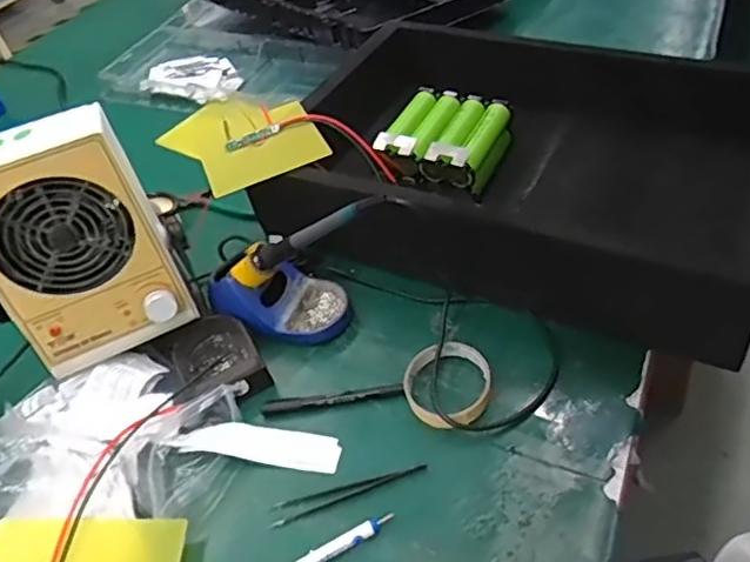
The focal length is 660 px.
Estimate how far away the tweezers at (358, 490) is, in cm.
56.5
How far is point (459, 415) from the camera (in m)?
0.616
